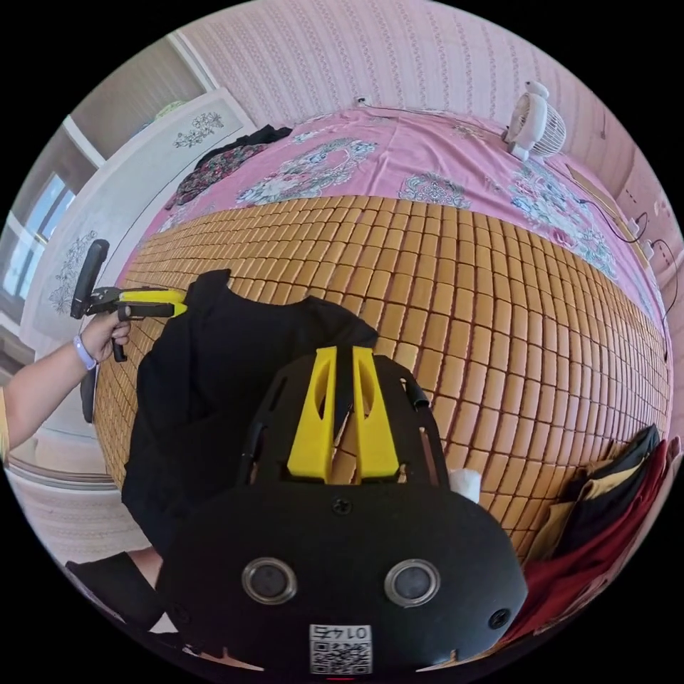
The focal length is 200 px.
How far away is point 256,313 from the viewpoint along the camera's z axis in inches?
10.59

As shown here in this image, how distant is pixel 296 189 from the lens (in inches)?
14.79

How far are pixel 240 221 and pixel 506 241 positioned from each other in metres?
0.548

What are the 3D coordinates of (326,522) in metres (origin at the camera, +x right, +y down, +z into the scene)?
(-0.004, 0.045, 0.039)

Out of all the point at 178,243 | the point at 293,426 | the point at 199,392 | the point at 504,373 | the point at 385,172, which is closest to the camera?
the point at 293,426

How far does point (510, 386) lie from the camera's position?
0.578 feet

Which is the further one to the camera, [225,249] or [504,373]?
[225,249]

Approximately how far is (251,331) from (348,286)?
0.147 metres

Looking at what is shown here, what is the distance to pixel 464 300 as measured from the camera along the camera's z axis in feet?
0.705

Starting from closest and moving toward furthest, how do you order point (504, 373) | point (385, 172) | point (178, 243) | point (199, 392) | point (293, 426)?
point (293, 426) → point (504, 373) → point (199, 392) → point (385, 172) → point (178, 243)

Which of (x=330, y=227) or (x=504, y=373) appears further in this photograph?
(x=330, y=227)

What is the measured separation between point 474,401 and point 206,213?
32.42 inches

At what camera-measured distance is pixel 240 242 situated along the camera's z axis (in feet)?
1.150

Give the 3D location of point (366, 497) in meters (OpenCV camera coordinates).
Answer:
(0.006, 0.041, 0.045)

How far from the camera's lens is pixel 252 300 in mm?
290

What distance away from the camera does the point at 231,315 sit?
0.903 feet

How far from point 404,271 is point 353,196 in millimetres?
210

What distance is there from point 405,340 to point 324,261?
16.6 centimetres

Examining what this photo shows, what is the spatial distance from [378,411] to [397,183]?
1.411ft

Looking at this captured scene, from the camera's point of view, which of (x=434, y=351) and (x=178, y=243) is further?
(x=178, y=243)

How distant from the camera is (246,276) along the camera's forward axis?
0.310 meters

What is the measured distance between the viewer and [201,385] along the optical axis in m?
0.245

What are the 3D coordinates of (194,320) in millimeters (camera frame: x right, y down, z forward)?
(-244, -45, 272)
